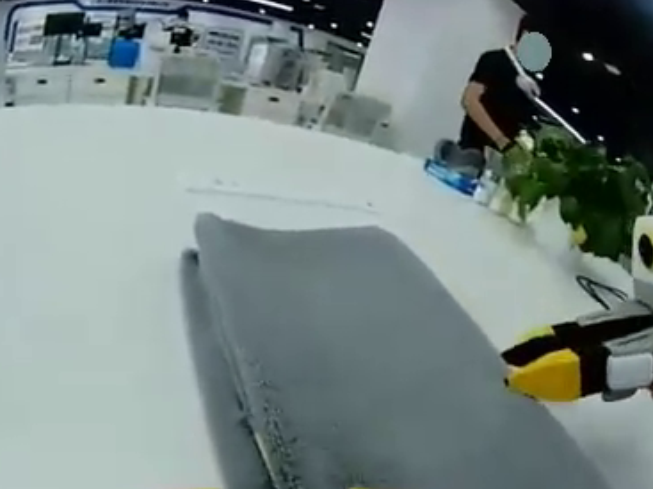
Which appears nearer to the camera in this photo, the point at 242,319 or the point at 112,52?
the point at 242,319

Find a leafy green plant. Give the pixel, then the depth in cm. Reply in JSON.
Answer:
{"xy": [582, 192], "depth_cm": 64.0}

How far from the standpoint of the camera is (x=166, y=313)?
19.4 cm

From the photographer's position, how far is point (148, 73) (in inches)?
91.43

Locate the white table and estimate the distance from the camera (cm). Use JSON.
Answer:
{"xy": [13, 335], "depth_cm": 13.8}

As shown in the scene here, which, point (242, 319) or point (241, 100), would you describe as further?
point (241, 100)

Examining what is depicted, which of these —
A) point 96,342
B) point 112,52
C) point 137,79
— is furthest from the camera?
point 112,52

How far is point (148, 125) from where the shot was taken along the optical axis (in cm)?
62.0

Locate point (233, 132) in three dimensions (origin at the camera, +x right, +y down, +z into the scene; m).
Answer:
(-0.178, -0.228, 0.714)

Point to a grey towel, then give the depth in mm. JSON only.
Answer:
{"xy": [404, 388], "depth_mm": 166}

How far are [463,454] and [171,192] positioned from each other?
0.33 m

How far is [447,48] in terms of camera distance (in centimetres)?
293.2

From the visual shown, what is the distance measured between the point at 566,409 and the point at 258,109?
105.18 inches

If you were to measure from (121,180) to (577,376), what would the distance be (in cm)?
42.6

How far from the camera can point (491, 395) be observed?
18.2 cm

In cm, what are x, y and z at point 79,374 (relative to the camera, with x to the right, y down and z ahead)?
(-11.2, 5.4, 13.6)

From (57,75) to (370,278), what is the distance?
8.824ft

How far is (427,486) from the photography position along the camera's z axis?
0.394 feet

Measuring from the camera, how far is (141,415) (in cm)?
13.1

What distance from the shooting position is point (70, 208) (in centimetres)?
26.9
